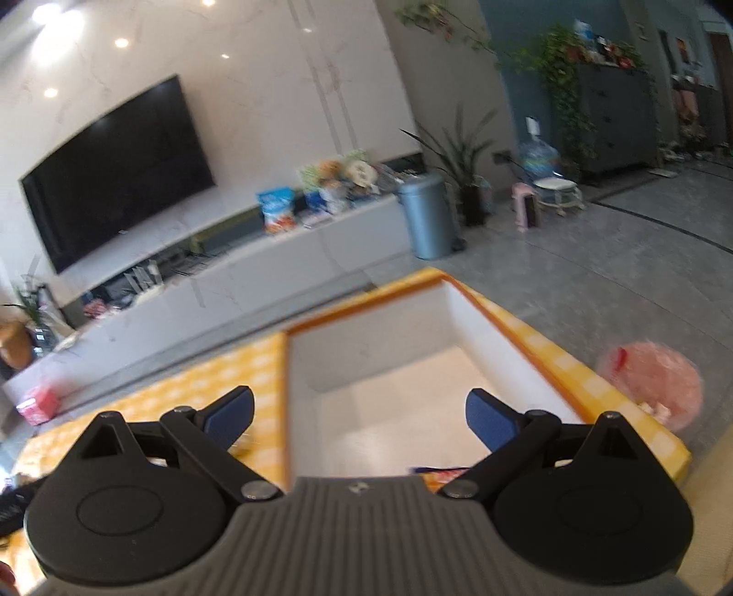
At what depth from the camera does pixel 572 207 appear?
170.2cm

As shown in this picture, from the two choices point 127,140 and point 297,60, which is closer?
point 127,140

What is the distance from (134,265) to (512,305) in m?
1.951

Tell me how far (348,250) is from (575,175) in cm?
141.8

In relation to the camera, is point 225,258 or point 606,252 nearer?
point 606,252

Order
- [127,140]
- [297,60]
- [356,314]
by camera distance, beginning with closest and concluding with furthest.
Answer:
[356,314]
[127,140]
[297,60]

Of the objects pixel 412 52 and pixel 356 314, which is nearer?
pixel 356 314

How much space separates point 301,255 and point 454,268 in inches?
29.33

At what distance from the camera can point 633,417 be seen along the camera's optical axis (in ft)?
0.838

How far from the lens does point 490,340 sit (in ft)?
1.067

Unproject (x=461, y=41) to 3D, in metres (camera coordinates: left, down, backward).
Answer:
(-0.614, -1.649, -1.583)

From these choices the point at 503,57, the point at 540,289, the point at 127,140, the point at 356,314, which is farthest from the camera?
the point at 503,57

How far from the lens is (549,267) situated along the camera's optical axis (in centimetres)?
127.5

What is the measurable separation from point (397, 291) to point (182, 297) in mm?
1519

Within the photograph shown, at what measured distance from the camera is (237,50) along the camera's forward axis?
1.355 m

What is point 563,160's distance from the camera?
5.807 feet

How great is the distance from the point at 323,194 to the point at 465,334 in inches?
59.27

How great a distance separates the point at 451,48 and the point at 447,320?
6.656ft

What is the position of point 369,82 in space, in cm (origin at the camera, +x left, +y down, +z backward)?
(-4.5, -125.1, -161.4)

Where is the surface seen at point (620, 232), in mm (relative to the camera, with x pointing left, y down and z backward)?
(-1296, -377, -1329)

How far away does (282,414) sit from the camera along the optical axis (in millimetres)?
273

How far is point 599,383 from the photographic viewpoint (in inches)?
12.26

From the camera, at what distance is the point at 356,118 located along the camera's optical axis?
5.541ft
